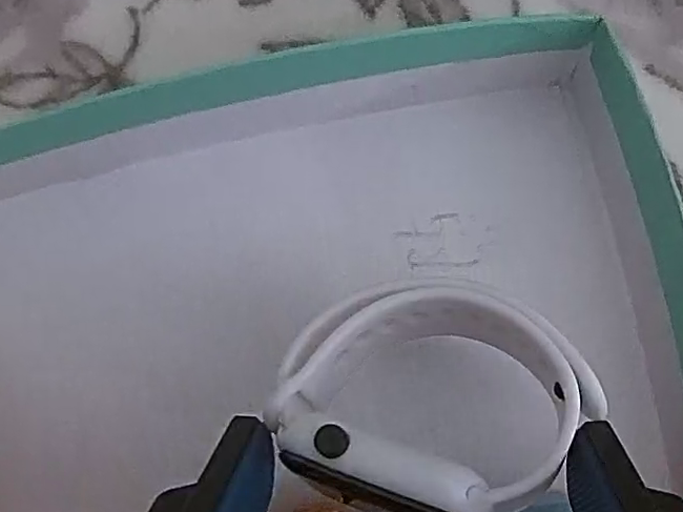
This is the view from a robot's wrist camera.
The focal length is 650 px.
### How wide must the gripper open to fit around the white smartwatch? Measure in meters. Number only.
0.055

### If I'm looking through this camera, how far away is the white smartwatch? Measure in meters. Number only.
0.102

